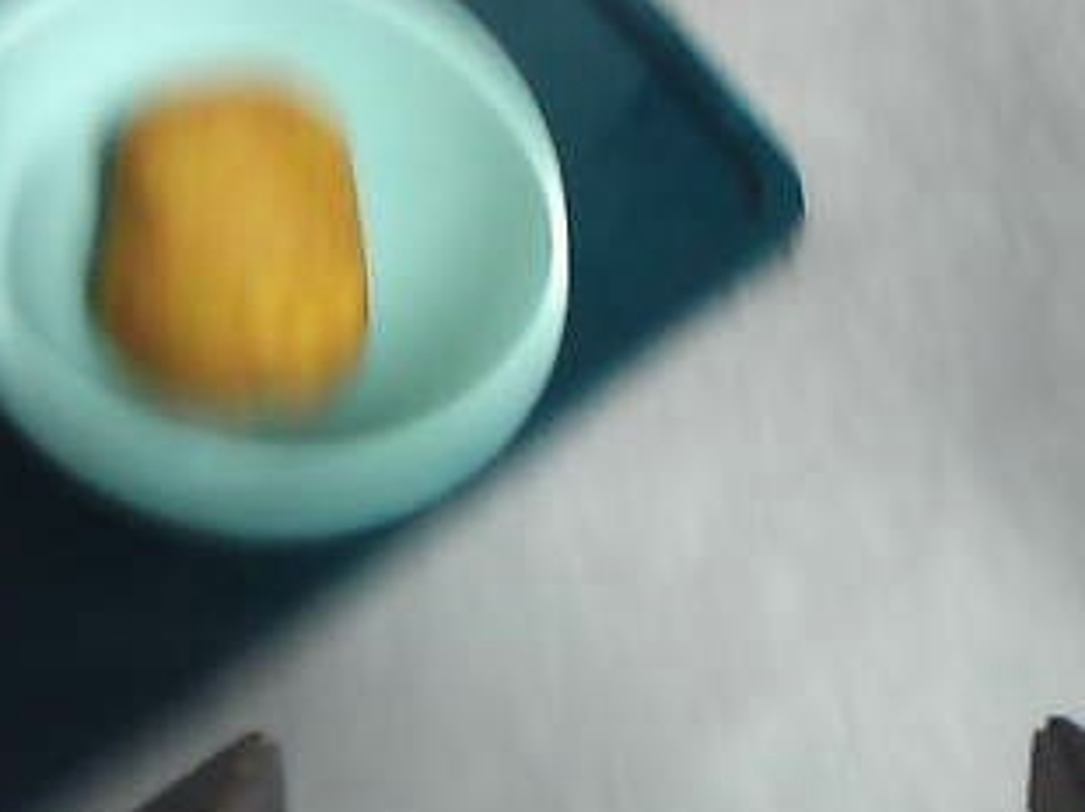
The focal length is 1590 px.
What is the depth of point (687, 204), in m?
0.417
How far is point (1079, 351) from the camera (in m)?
0.451
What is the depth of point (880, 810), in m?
0.369
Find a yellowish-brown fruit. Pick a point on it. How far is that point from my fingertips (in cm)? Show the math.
Where the fingertips would meet: at (676, 772), depth ~ 12.3 cm
Yellowish-brown fruit: at (229, 292), depth ~ 32.0 cm
Ahead = object depth - fingertip depth = 32.0 - 12.3 = 19.7 cm
Right of the fingertips ~ -8.9 cm
Down from the fingertips ~ -5.0 cm
Straight-line distance = sqrt(ahead**2 + right**2 + down**2) = sqrt(19.7**2 + (-8.9)**2 + (-5.0)**2) = 22.2 cm
